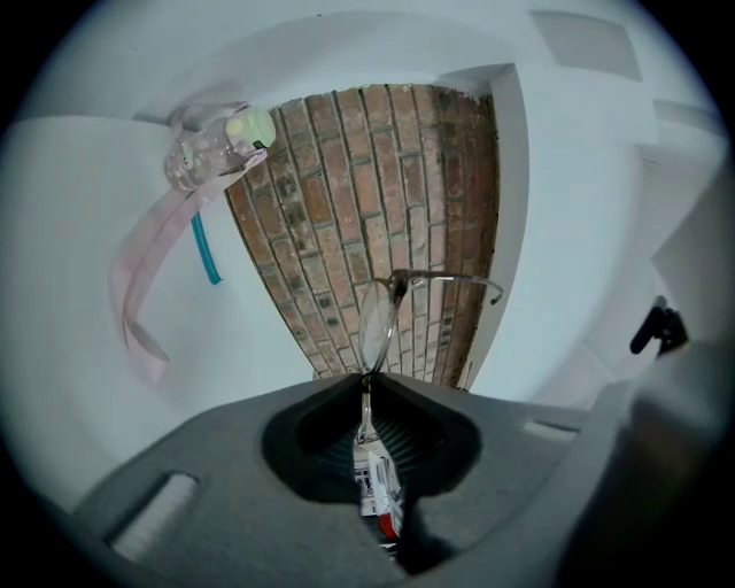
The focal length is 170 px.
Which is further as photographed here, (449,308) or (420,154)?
(449,308)

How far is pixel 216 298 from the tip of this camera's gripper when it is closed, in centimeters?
34.0

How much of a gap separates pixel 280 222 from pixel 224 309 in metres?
0.234

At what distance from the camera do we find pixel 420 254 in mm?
486

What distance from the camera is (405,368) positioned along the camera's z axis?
79.9cm

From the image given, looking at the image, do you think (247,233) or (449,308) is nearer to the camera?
(247,233)

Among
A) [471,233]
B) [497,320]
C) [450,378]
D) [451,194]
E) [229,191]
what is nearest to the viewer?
[229,191]

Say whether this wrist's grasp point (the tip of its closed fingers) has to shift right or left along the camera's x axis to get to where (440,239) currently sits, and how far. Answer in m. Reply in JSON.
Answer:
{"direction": "right", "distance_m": 0.203}

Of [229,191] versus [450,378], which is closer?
[229,191]

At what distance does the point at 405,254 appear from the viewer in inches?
18.82

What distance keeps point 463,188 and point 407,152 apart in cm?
18.6

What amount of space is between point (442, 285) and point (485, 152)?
0.431 metres

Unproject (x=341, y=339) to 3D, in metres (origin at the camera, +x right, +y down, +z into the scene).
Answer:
(-0.093, 0.172, 0.602)

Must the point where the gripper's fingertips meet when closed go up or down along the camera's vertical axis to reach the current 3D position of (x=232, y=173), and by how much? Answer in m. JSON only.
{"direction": "up", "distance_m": 0.233}

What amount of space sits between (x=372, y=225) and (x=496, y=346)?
0.662 m

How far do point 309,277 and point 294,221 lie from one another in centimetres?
15.3

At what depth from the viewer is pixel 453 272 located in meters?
0.542

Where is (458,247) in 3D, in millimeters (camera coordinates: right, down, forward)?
(283, -137, 496)

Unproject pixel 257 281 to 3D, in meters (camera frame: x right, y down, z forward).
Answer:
(-0.296, -0.025, 0.422)

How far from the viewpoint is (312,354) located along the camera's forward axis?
0.619 metres

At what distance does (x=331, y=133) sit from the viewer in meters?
0.301

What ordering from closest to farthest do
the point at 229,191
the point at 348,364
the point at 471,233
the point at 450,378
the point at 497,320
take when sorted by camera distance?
1. the point at 229,191
2. the point at 471,233
3. the point at 497,320
4. the point at 348,364
5. the point at 450,378

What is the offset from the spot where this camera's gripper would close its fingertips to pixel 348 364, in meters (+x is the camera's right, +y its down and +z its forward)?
(-0.088, 0.252, 0.576)

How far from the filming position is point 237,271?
345 millimetres

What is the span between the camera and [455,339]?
75.4 centimetres

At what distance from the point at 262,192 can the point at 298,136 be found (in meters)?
0.151

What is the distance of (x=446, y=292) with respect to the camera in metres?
0.584
